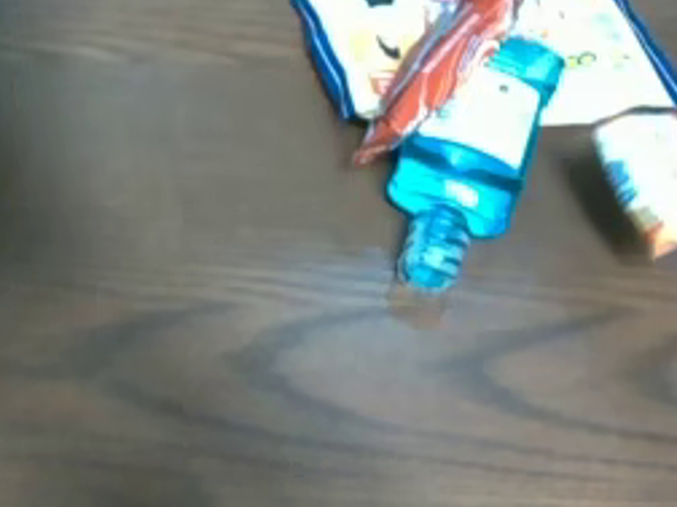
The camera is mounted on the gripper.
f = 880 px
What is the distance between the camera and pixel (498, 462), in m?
The depth is 0.446m.

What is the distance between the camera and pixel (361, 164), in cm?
It's roughly 53.2cm from the lens.

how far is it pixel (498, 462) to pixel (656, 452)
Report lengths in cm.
Roughly 8.1cm in a straight line.

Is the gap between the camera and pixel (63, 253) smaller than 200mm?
No

